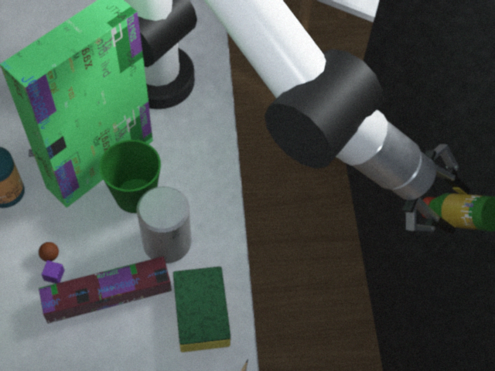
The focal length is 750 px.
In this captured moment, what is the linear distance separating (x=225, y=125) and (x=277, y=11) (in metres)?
0.435

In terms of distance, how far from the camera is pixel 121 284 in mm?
1070

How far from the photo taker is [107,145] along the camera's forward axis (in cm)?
114.1

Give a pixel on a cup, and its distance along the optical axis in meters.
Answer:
(130,171), 1.181 meters

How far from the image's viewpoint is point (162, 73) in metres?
1.230

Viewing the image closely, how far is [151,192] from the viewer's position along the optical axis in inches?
41.86

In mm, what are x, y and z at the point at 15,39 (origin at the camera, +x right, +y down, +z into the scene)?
(-415, -262, 1341)

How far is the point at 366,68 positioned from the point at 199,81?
51.9 centimetres

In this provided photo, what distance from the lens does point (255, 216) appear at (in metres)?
2.010

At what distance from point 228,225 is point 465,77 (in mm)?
438

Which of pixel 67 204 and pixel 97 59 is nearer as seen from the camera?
pixel 97 59

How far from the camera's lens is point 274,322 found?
6.100ft

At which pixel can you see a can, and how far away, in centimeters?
[165, 223], 103.8 centimeters

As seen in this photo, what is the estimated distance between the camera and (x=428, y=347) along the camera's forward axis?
1.437 metres

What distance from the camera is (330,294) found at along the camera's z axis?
1904mm

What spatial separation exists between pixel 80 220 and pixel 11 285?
0.461ft

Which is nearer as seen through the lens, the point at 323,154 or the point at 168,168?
the point at 323,154

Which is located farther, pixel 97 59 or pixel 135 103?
pixel 135 103

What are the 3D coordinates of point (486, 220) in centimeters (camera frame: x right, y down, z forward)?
(30.1, 4.4, 94.6)
